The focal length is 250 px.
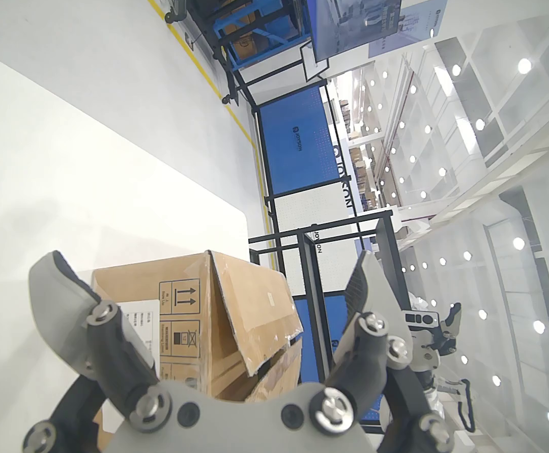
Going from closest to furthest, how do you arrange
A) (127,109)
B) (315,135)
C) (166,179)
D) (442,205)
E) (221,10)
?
(166,179) < (127,109) < (221,10) < (315,135) < (442,205)

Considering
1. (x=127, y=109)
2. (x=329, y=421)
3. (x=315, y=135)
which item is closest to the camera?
(x=329, y=421)

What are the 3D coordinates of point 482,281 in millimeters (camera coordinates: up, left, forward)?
(-974, -3677, 4547)

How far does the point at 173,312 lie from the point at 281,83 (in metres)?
3.960

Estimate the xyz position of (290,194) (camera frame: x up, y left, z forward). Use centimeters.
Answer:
(44.7, -22.4, 355.0)

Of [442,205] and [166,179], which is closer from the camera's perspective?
[166,179]

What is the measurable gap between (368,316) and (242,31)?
3052 mm

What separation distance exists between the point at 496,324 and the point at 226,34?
5.866 m

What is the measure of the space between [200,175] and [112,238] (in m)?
1.674

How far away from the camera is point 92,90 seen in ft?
3.414

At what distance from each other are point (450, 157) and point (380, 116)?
1.483 metres

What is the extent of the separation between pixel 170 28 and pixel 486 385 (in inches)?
272.39

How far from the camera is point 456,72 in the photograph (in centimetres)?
419.4

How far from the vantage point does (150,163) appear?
0.405 meters

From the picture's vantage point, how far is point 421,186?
5161 millimetres

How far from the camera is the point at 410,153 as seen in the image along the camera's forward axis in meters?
5.194

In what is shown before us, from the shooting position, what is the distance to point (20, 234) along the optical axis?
193mm

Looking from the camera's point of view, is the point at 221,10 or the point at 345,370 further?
the point at 221,10

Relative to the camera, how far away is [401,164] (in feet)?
17.650

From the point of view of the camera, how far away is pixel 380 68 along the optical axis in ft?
15.208

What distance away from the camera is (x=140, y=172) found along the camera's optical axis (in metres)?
0.375

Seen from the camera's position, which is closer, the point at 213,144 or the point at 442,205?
the point at 213,144

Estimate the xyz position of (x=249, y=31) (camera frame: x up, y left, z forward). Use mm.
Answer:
(1926, 242, 2444)
